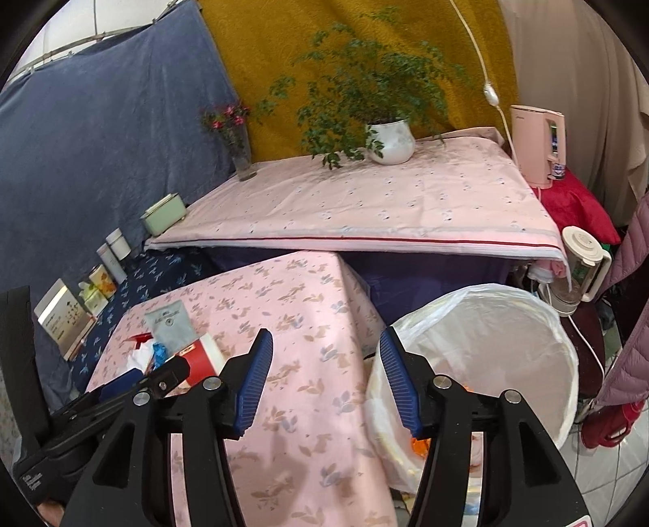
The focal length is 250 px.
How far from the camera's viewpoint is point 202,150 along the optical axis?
107.4 cm

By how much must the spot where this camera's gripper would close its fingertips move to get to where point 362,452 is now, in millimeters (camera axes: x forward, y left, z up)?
(70, -34, -141)

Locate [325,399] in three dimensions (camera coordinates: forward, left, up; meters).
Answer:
(0.259, 0.001, -0.144)

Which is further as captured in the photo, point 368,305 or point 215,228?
point 215,228

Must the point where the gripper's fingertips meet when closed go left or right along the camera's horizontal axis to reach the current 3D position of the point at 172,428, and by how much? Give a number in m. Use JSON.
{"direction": "left", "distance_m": 0.054}

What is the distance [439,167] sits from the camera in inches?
24.07

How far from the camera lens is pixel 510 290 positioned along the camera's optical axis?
0.26m

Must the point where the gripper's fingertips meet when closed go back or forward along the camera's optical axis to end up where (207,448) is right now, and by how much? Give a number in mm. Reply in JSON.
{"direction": "back", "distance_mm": 80}

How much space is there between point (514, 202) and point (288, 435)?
56.6cm

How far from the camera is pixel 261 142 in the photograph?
45.46 inches

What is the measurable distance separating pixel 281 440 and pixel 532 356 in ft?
1.11

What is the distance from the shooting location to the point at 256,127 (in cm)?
108.4

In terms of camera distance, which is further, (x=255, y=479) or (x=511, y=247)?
(x=511, y=247)

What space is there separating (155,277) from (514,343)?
1.00 meters

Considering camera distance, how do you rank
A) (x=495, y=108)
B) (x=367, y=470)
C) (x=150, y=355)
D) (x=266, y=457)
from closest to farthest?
(x=367, y=470) → (x=266, y=457) → (x=150, y=355) → (x=495, y=108)

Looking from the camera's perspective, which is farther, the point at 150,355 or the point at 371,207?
the point at 371,207

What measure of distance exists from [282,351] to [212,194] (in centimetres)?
103.7

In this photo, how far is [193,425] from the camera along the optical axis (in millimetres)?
55

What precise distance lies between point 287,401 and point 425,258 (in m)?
0.48

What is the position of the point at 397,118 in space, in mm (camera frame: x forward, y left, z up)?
(684, -231, 498)

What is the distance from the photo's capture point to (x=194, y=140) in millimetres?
1015

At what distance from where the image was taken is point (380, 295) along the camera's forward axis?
0.74 metres

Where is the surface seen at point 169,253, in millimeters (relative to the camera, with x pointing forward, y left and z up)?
(878, 637, 78)

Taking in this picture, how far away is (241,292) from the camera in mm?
473

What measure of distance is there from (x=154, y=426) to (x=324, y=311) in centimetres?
32.0

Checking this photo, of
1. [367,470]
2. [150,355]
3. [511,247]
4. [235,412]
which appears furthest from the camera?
[150,355]

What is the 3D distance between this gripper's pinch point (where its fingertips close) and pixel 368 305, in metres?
0.48
